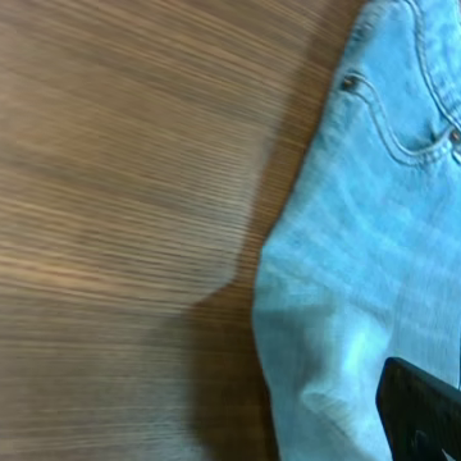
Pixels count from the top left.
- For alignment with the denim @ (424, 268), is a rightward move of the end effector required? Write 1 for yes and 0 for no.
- 1
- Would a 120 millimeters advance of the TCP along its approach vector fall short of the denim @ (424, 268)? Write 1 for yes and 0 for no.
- 1
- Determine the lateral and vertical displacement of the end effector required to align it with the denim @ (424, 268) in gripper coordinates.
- 170 millimeters right / 78 millimeters down
